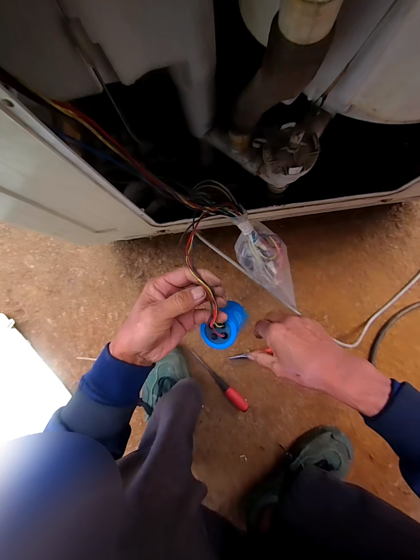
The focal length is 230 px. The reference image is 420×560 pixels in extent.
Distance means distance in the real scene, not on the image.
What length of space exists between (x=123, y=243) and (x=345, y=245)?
19.68 inches

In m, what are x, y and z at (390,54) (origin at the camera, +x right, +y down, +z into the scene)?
(0.126, -0.158, 0.161)

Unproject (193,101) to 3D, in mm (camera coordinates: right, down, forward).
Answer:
(-21, -222, 286)

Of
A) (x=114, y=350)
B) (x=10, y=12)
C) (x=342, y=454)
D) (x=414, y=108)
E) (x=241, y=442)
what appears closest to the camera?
(x=10, y=12)

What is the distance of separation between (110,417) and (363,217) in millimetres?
580

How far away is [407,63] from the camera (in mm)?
160

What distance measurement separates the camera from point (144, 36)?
0.654 feet

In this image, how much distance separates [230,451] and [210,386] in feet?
0.50

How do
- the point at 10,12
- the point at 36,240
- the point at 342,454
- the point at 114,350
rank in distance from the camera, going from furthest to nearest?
the point at 36,240 > the point at 342,454 > the point at 114,350 > the point at 10,12

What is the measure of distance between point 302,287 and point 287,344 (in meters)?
0.24

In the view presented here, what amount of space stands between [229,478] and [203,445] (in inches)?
3.66

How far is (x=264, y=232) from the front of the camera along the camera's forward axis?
337 mm

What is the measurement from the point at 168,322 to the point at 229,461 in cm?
45.2

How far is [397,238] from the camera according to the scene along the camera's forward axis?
19.32 inches

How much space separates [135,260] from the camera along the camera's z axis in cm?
54.5

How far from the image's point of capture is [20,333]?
1.859ft

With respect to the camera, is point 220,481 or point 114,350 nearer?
point 114,350

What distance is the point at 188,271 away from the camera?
274 mm

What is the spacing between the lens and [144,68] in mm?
222

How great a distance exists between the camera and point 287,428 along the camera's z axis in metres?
0.50

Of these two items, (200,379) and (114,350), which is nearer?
(114,350)

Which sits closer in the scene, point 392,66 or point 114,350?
point 392,66

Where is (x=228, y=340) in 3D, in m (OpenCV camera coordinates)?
(0.024, 0.082, 0.311)
